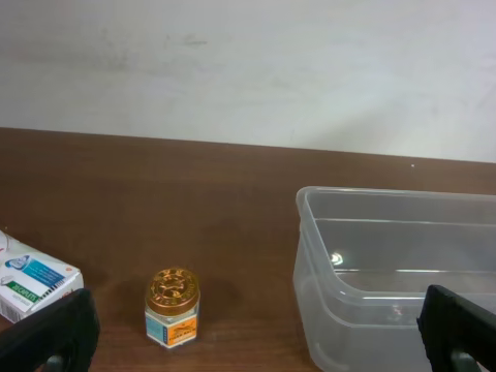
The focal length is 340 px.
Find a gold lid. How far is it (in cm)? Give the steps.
Pixel: (173, 293)
Edges: (148, 291), (198, 291)
Apparent span = 198 − 148 = 50 px
Real span ≈ 3.6 cm
Depth = focal length × real span / apparent span = 340 × 3.6 / 50 = 24.5 cm
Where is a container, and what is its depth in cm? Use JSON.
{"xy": [391, 242], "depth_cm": 34.9}
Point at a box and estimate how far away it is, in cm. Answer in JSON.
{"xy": [19, 279], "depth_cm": 25.8}
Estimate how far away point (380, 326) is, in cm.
22.4
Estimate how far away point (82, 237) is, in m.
0.361
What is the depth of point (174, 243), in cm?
37.0
